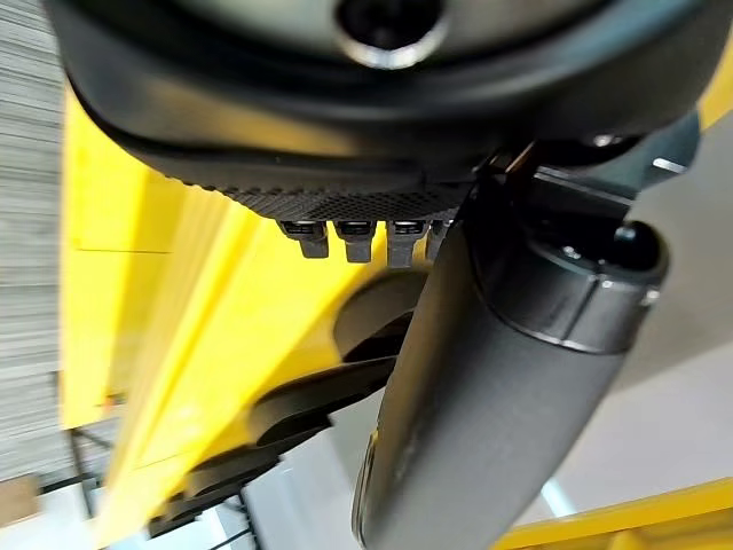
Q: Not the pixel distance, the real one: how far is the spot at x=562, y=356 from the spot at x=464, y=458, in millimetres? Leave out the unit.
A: 30
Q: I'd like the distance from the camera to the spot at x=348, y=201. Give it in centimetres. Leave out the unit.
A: 7.6
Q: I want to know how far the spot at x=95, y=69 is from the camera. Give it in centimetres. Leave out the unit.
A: 4.9
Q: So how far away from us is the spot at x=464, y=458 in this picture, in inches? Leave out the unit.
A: 2.7
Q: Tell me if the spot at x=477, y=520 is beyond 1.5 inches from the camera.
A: yes
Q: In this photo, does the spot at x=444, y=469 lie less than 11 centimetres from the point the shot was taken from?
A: yes
